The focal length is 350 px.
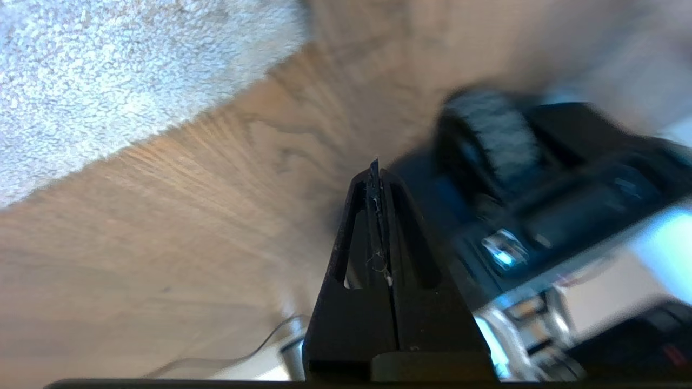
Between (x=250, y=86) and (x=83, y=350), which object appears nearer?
(x=250, y=86)

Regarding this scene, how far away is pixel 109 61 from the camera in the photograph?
0.26 meters

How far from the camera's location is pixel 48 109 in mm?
262

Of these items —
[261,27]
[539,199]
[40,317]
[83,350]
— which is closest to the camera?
[261,27]

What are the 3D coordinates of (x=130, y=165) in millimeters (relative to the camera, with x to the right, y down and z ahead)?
(-208, -32, 341)

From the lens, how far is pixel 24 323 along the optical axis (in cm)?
45.6

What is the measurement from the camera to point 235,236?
53.9 cm

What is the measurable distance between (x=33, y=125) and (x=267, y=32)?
0.19 metres

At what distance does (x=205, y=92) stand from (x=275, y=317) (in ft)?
2.39

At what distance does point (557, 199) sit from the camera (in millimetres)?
363

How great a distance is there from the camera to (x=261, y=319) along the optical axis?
2.877 ft

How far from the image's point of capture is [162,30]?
0.842ft

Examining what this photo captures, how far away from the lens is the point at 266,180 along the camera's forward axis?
467mm

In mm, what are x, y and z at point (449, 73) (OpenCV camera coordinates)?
(131, -160, 456)

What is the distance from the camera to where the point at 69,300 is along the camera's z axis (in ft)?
1.51

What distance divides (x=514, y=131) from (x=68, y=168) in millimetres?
453

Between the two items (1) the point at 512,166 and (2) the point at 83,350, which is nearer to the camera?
(1) the point at 512,166

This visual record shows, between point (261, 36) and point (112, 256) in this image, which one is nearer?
point (261, 36)

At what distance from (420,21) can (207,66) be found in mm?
220

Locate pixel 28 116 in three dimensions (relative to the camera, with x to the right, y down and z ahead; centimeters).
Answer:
(-23.3, -5.9, 25.9)

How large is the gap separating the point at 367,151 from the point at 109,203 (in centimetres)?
32.2

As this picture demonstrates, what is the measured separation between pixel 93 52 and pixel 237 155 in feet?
0.57

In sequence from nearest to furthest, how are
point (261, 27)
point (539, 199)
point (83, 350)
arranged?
point (261, 27) → point (539, 199) → point (83, 350)
